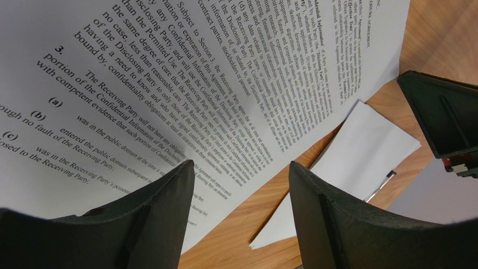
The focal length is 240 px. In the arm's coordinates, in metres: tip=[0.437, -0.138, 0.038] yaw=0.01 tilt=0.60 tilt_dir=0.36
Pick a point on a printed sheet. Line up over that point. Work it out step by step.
Printed sheet: pixel (168, 73)
Where the gripper would land: (221, 144)
Error right in the picture ≈ -0.026 m
Error up in the picture ≈ 0.059 m
Picture right, in the arm's axes = (cos(yaw), sin(yaw)) = (cos(0.01), sin(0.01)) = (1.000, 0.010)
Picture up, in the arm's axes = (-sin(yaw), cos(yaw)) = (-0.010, 1.000)
Move = error right · picture right + error up · picture up = -0.026 · (1.000, 0.010) + 0.059 · (-0.010, 1.000) = (-0.027, 0.059) m
New position = tip + move = (0.437, -0.138) + (-0.027, 0.059) = (0.410, -0.079) m
Length of the move = √((-0.027)² + 0.059²) = 0.065 m
Lined up before moving (within 0.02 m)? 0.065 ≥ 0.02, so no
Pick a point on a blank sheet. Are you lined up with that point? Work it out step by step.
Blank sheet: pixel (364, 145)
Where the gripper would land: (221, 144)
Error right in the picture ≈ 0.204 m
Error up in the picture ≈ -0.094 m
Picture right, in the arm's axes = (cos(yaw), sin(yaw)) = (cos(0.01), sin(0.01)) = (1.000, 0.010)
Picture up, in the arm's axes = (-sin(yaw), cos(yaw)) = (-0.010, 1.000)
Move = error right · picture right + error up · picture up = 0.204 · (1.000, 0.010) + (-0.094) · (-0.010, 1.000) = (0.205, -0.092) m
New position = tip + move = (0.437, -0.138) + (0.205, -0.092) = (0.642, -0.230) m
Length of the move = √(0.205² + (-0.092)²) = 0.225 m
Lined up (within 0.02 m)? 0.225 ≥ 0.02, so no
